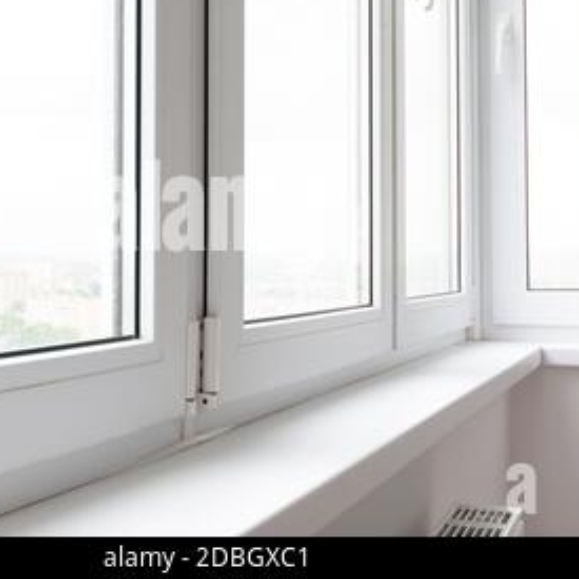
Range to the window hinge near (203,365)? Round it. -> About 5 feet from the camera.
